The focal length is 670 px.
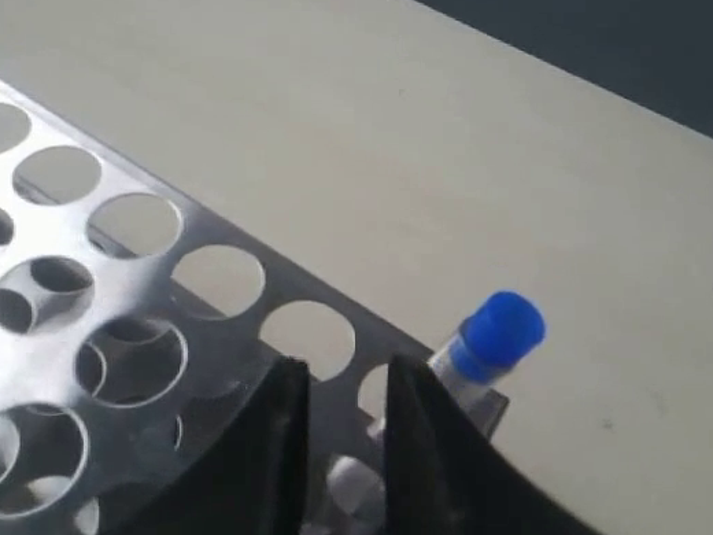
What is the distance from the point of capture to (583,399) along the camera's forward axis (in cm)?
25.8

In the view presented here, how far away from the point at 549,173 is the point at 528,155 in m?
0.015

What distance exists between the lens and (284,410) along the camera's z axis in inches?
3.77

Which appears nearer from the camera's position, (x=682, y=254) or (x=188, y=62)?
(x=682, y=254)

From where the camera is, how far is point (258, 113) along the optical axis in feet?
1.106

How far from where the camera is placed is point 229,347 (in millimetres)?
146

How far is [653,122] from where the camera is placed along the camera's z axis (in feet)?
1.289

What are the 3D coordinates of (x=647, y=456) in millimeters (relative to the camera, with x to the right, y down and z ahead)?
(103, 66, 247)

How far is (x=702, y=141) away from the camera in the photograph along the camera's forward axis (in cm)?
38.7

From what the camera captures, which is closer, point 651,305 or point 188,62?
point 651,305

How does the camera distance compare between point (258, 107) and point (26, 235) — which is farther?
point (258, 107)

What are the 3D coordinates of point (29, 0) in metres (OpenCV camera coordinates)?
(-0.180, -0.147, 0.366)

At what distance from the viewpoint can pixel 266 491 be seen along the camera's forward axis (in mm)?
77

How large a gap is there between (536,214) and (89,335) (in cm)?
23.2

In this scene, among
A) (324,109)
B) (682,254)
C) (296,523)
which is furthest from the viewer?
(324,109)

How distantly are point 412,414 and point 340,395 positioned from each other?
4.8 centimetres

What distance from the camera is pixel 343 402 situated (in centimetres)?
14.1

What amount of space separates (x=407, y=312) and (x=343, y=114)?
128mm

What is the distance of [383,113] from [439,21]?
0.378 feet

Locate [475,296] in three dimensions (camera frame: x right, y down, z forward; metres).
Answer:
(0.049, 0.012, 0.282)

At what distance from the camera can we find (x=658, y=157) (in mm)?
371

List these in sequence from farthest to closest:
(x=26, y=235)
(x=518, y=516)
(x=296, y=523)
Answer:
(x=26, y=235), (x=296, y=523), (x=518, y=516)

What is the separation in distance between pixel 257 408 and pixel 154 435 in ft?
0.146
